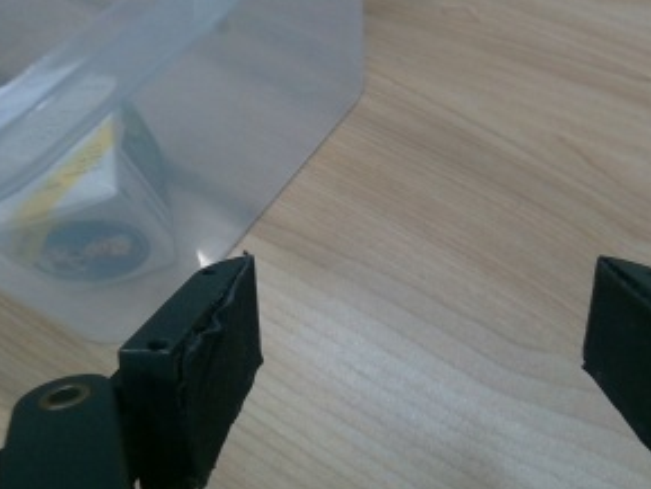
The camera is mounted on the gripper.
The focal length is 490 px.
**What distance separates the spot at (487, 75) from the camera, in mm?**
234 millimetres

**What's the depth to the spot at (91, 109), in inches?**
4.5 inches

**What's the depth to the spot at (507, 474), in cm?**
14.8 centimetres

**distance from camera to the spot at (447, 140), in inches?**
8.5 inches

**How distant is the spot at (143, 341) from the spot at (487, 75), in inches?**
8.5 inches

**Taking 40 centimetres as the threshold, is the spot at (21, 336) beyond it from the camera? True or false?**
False

